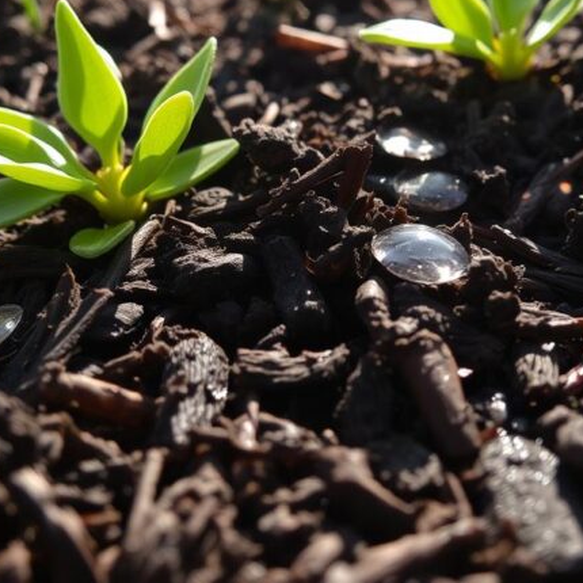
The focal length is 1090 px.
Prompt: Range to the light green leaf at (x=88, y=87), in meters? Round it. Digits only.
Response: 0.18

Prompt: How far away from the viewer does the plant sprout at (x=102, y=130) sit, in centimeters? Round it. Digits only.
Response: 19

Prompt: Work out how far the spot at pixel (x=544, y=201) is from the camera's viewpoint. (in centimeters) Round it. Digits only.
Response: 19

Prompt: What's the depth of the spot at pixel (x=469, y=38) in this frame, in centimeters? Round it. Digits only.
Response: 21

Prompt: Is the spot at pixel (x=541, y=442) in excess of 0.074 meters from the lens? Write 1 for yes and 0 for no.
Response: 1

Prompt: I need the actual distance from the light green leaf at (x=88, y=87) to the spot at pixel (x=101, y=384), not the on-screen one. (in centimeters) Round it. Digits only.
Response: 5

